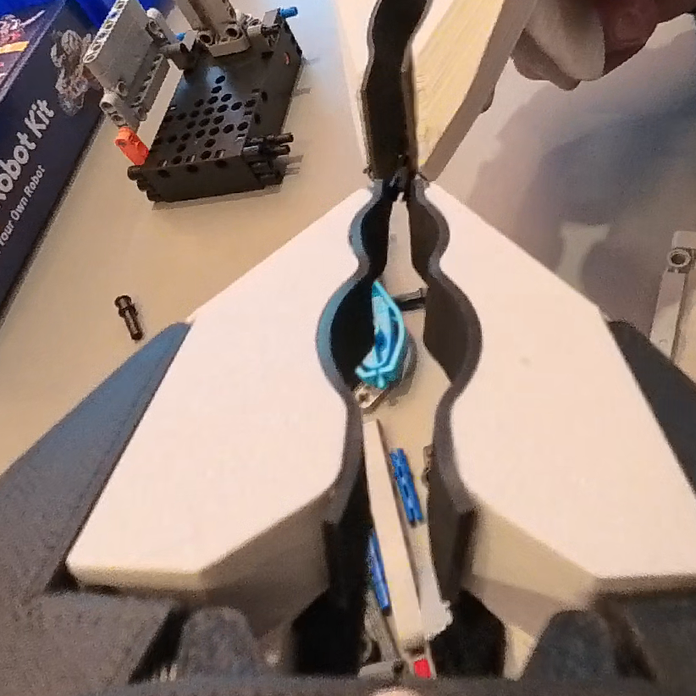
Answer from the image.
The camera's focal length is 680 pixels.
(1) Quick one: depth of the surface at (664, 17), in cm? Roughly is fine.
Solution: 21 cm
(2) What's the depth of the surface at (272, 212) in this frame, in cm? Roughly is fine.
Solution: 32 cm
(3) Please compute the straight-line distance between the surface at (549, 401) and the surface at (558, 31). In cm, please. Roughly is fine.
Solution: 12 cm
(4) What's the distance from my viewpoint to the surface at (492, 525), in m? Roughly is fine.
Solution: 0.07 m
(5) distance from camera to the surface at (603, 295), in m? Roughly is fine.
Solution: 0.24 m
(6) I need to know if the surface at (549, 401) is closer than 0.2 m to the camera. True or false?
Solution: True
